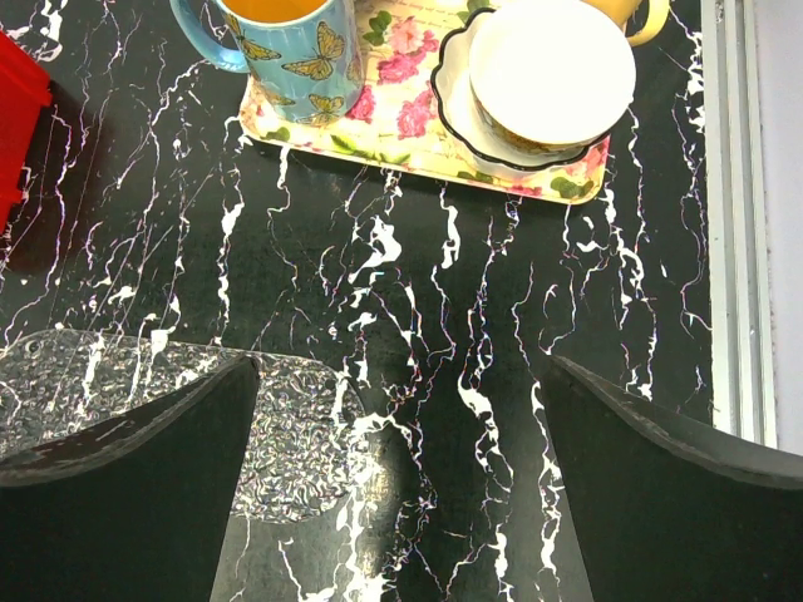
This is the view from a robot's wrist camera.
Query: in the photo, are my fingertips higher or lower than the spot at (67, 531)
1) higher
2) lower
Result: 1
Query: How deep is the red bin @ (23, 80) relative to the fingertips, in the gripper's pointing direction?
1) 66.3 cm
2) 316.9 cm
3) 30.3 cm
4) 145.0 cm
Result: 3
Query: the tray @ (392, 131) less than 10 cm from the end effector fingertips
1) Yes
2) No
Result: 2
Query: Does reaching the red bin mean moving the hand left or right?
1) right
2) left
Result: 2
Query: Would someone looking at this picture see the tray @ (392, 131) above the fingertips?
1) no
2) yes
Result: 2
